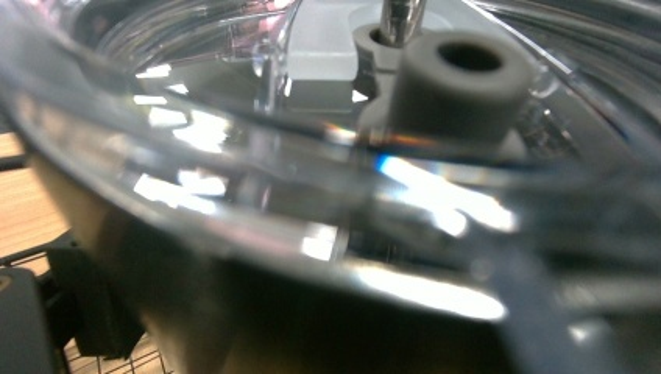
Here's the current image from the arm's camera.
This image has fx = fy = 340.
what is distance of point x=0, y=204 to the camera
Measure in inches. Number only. 8.5
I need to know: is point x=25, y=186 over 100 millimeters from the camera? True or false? True
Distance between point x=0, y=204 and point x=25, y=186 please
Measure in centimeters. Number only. 1.7
